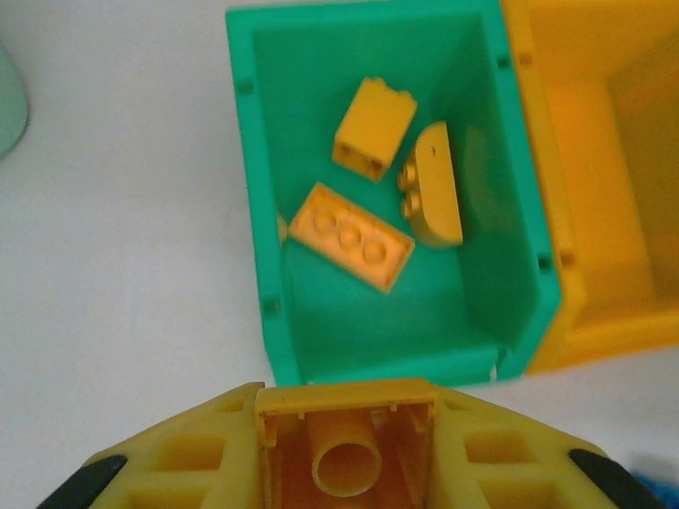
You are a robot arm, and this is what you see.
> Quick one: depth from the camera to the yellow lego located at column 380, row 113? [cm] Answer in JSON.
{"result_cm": 21.7}
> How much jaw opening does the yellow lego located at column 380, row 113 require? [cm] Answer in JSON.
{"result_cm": 3.1}
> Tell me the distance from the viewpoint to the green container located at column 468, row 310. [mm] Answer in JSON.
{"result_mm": 238}
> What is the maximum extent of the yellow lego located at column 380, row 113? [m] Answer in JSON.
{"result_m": 0.047}
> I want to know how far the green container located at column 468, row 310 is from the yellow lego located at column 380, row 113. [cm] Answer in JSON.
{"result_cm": 11.9}
